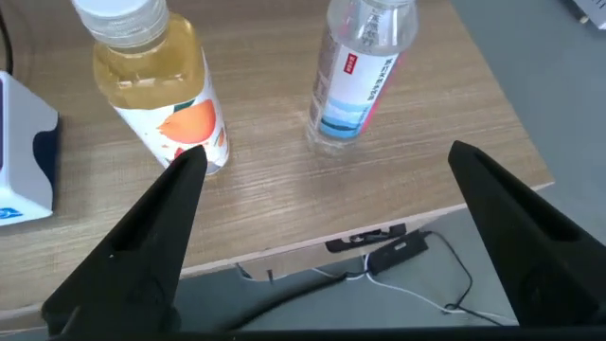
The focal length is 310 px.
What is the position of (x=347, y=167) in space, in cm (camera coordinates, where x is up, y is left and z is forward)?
(0.3, -4.8, 32.6)

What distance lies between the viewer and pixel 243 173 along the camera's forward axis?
1.017ft

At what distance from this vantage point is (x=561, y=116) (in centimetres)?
133.7

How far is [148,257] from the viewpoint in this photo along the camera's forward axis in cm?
7.2

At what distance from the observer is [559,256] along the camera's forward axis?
2.74 inches

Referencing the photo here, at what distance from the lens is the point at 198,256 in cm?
27.3

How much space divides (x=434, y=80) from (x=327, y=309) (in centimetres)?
78.5

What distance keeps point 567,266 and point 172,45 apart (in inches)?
7.36

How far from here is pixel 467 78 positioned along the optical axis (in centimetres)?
39.2

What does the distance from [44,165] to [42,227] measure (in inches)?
2.18

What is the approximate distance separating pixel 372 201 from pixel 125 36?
248mm

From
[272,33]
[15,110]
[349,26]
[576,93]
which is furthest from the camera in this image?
[576,93]

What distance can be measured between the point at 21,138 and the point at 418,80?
407 millimetres

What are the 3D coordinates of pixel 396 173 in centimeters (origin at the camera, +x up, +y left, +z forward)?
(-0.4, -10.1, 32.8)

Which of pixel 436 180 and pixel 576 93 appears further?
pixel 576 93

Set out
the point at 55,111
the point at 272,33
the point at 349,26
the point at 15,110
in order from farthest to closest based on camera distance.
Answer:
the point at 272,33 → the point at 55,111 → the point at 15,110 → the point at 349,26

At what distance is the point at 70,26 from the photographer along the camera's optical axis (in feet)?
1.172

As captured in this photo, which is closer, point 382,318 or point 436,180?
point 436,180

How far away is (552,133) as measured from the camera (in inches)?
51.21

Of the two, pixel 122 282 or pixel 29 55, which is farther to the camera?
pixel 29 55

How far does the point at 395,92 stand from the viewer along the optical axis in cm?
37.1

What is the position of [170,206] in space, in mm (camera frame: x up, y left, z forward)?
(-11, 37, 87)

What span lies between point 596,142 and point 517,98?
372 millimetres
